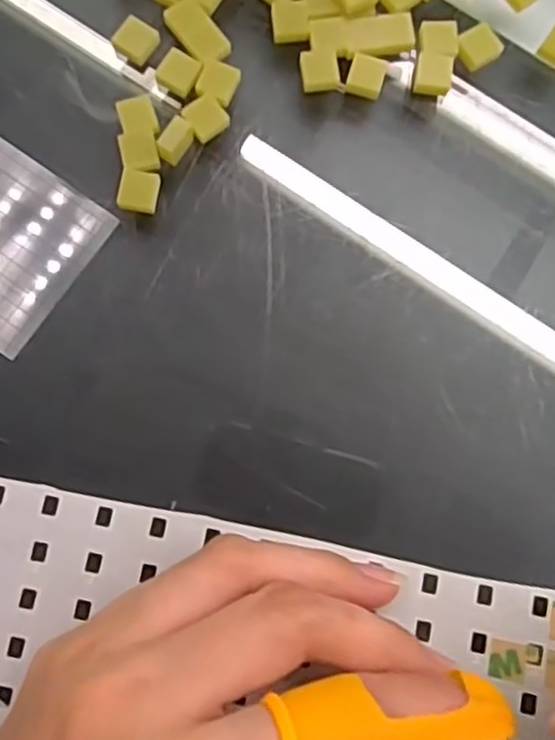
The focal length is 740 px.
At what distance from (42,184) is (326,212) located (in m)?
1.891

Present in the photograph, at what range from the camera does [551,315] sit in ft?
3.262

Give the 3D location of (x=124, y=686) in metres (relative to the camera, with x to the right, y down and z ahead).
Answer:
(-0.031, 0.064, 0.152)

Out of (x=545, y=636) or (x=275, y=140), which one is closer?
(x=545, y=636)

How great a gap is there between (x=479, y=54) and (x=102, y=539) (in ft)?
0.570

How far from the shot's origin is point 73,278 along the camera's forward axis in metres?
2.508

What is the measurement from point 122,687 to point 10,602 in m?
0.056

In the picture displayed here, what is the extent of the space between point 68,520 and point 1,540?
0.059 feet

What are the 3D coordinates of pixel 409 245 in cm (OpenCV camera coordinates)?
(15.0, -14.2, 84.0)

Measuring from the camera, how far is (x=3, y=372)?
245.3 centimetres

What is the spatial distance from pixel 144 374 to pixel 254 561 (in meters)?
0.914

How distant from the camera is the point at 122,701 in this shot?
0.493 feet

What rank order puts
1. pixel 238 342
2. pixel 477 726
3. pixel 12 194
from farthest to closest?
pixel 12 194 > pixel 238 342 > pixel 477 726

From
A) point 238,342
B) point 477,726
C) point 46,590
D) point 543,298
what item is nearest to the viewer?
point 477,726

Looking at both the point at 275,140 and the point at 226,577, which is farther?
the point at 275,140

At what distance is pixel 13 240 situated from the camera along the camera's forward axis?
8.188ft

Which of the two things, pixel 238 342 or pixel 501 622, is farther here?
pixel 238 342

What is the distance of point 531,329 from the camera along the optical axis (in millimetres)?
819

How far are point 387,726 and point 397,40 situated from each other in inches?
7.14

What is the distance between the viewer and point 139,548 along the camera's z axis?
196mm

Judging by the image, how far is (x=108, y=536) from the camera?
196 mm

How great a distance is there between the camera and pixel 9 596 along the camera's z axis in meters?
0.193

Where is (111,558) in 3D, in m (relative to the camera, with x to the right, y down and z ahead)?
(-0.044, 0.049, 0.196)
